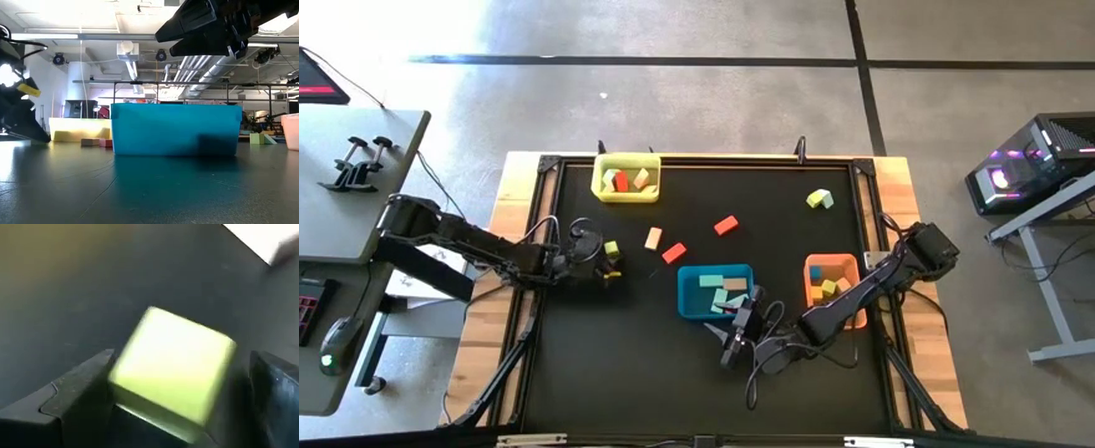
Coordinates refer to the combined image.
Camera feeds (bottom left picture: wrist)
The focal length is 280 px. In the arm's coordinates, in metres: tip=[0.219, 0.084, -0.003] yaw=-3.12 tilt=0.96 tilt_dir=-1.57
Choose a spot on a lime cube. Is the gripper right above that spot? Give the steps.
Lime cube: at (172, 372)
Going straight down, the gripper lands at: (187, 363)
Gap right in the image ≈ -0.007 m
Gap up in the image ≈ -0.012 m
Image right, in the arm's axes = (cos(yaw), sin(yaw)) = (cos(-3.12), sin(-3.12)) = (-1.000, -0.022)
Image up, in the arm's axes = (-sin(yaw), cos(yaw)) = (0.022, -1.000)
Move = gap right × image right + gap up × image up = -0.007 × (-1.000, -0.022) + (-0.012) × (0.022, -1.000) = (0.007, 0.012) m
Goal = tip + move = (0.219, 0.084) + (0.007, 0.012) = (0.226, 0.096) m
Length of the move = √(0.007² + 0.012²) = 0.014 m
Lined up (within 0.02 m)? 0.014 < 0.02, so yes
